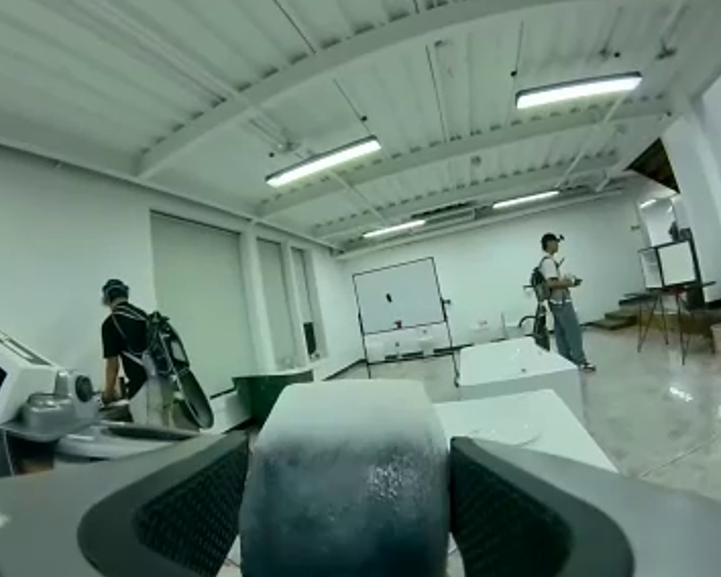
1. For this photo, is the surface at (202,284) or the surface at (371,86) closer to the camera?
The surface at (371,86).
2. What's the camera's distance to the surface at (379,190), in metres?
4.47 metres.
3. Depth of the surface at (587,402) from the viewer, in metres?
2.28 metres.
4. What's the distance to the surface at (540,147) from the camera position, in metres?
3.79 metres.
5. Which of these is closer to the viewer: the surface at (335,296) or the surface at (229,361)?
The surface at (229,361).
6. In three-dimensional space, how far apart are the surface at (371,86) and the surface at (335,296), in metres?
3.54 metres.
7. I want to know how far the surface at (202,284) is from the surface at (587,402). Measure in metres.
4.26 metres.
8. If I drew a straight line from the surface at (540,147) to the surface at (379,190), how long would it be, in metres?
2.42 metres.
